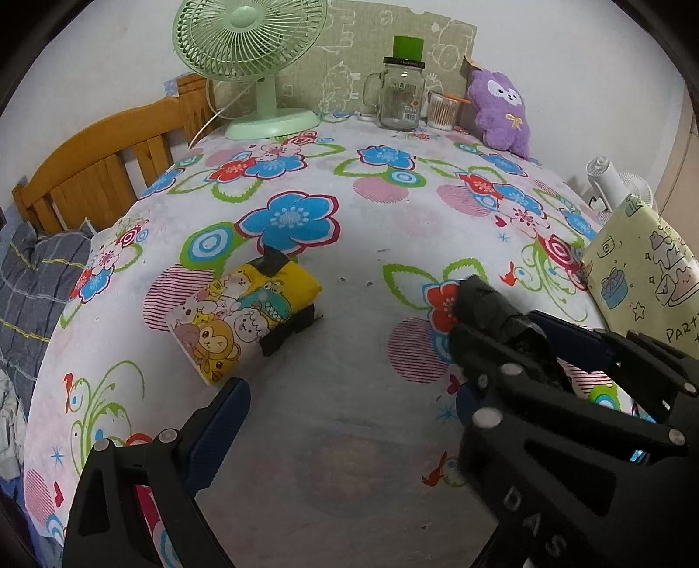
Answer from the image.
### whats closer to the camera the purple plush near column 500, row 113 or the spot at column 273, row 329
the spot at column 273, row 329

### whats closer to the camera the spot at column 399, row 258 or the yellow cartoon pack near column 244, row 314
the yellow cartoon pack near column 244, row 314

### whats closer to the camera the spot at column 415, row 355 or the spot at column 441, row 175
the spot at column 415, row 355

